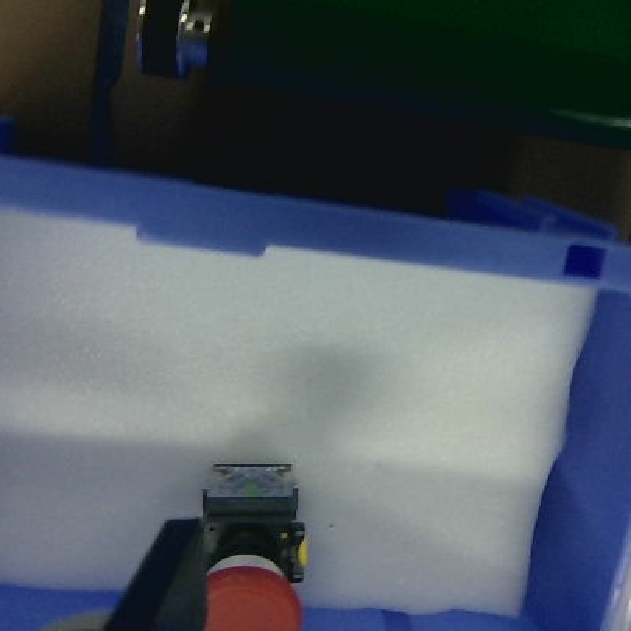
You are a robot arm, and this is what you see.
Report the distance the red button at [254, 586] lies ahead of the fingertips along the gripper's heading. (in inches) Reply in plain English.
3.2 inches more.
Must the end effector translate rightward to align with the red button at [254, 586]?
no
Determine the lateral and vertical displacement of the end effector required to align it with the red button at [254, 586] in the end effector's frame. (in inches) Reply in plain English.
The gripper should go 2.0 inches to the left and 2.4 inches down.
